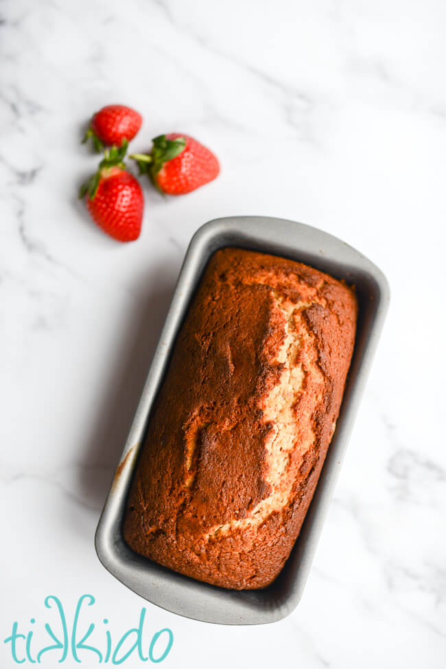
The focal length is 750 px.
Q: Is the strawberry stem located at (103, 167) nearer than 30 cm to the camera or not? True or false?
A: false
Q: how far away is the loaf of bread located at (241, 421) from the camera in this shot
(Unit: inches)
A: ~16.5 in
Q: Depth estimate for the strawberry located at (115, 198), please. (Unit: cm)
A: ~48.1 cm
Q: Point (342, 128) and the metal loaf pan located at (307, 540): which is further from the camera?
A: point (342, 128)
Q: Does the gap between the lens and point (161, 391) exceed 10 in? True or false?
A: true
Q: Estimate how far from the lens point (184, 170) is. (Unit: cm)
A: ~48.9 cm
